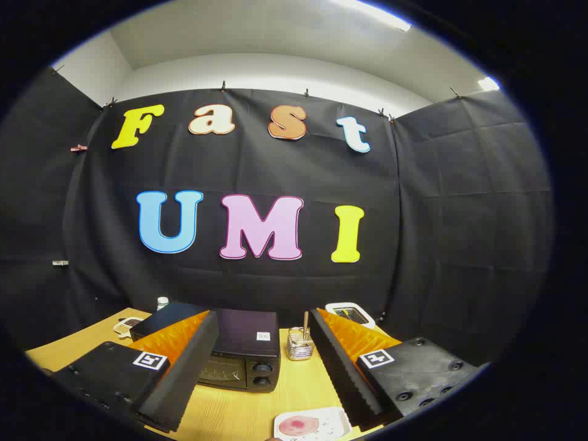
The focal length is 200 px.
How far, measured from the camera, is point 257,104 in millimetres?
918

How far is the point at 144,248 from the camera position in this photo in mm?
711

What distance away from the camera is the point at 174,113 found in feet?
2.654

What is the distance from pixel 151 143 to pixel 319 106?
3.165 ft

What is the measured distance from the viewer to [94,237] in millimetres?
624

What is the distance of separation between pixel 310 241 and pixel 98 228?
1063mm

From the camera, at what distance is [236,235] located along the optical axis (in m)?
0.818

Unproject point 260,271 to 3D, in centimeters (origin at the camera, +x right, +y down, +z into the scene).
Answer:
(-14.1, 25.0, 81.9)

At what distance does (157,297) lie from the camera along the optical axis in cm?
69.2

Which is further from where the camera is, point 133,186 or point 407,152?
point 407,152

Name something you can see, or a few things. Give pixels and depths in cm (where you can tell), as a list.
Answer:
- white tray [334,419]
- oven [243,356]: 27.2 cm
- dark box [163,318]: 35.0 cm
- tabletop [243,416]
- wire cup [300,344]
- food [299,425]

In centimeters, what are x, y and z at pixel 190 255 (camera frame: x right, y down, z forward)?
(-43.8, 16.8, 76.1)

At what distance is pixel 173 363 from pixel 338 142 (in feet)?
3.723

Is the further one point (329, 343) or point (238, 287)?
point (238, 287)

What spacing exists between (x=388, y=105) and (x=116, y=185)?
1876 millimetres

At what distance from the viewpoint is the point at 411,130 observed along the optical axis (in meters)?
0.986

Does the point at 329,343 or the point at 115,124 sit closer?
the point at 329,343

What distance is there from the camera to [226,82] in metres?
0.911
